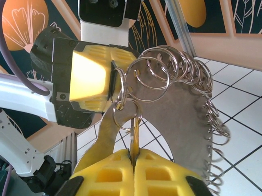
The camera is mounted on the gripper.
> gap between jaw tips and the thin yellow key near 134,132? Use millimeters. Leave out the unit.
17
